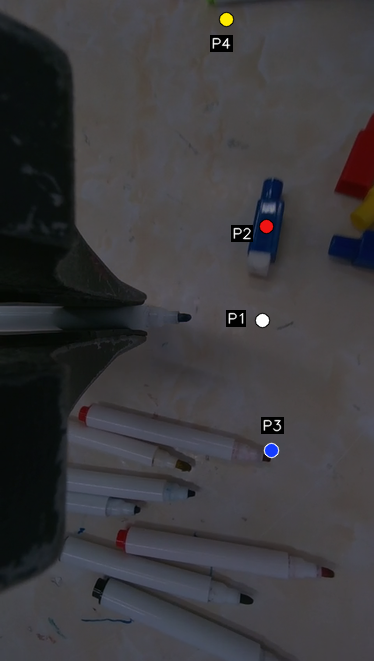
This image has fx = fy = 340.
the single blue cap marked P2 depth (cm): 14.1
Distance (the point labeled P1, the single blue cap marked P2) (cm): 4.0
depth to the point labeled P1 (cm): 14.9
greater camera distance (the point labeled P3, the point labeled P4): point labeled P4
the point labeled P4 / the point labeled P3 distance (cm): 21.3
